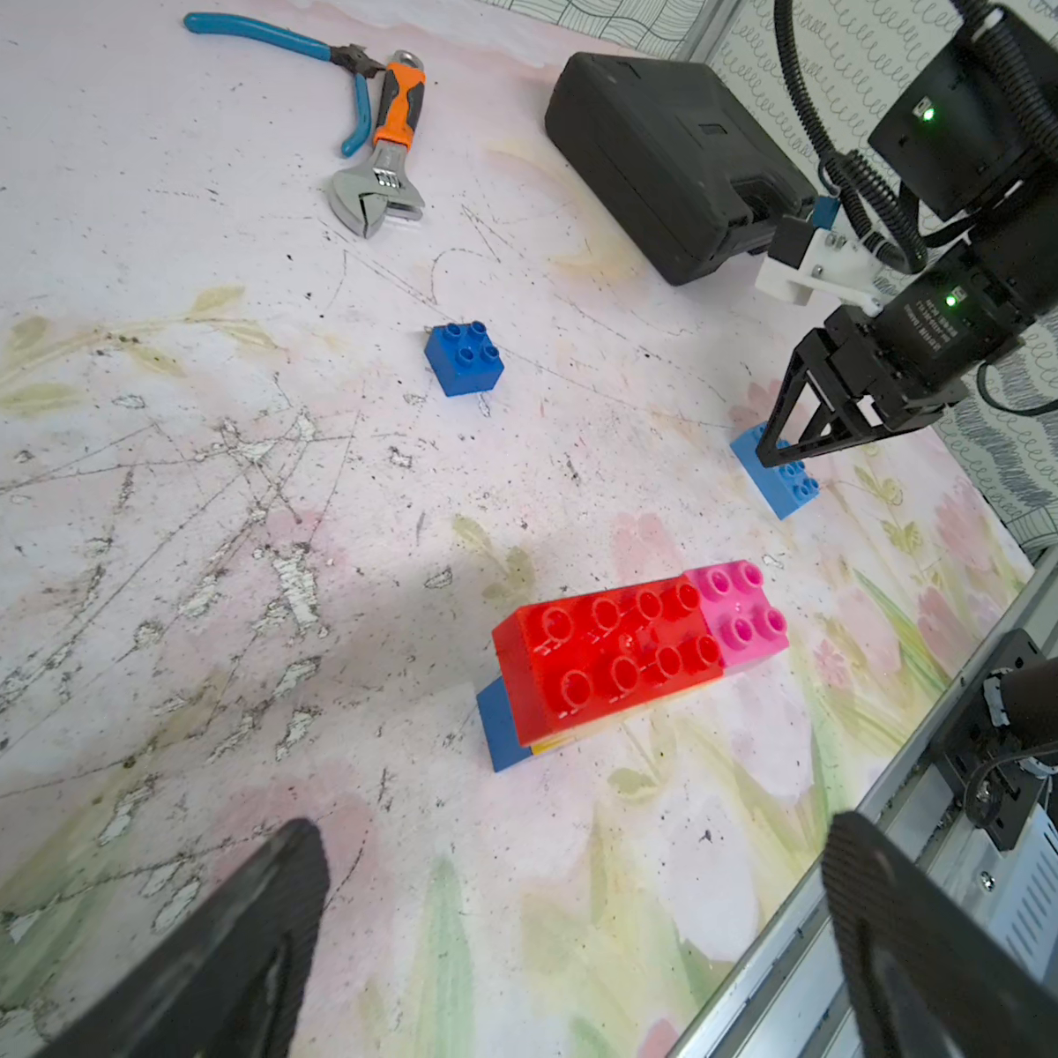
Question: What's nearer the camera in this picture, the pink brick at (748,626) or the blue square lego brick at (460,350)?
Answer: The pink brick

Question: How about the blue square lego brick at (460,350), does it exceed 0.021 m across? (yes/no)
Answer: Yes

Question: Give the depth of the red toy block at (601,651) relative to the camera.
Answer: ~0.165 m

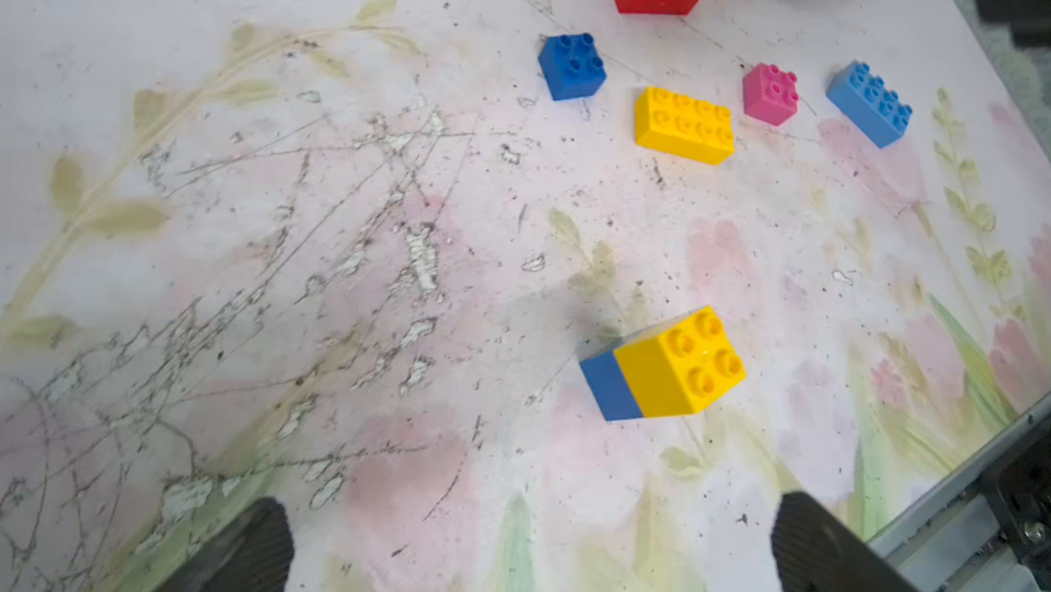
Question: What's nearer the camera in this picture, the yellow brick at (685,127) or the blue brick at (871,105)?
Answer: The yellow brick

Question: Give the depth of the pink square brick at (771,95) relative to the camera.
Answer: ~0.365 m

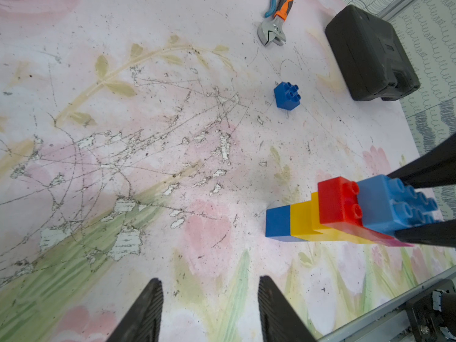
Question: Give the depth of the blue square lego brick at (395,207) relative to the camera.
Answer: ~0.134 m

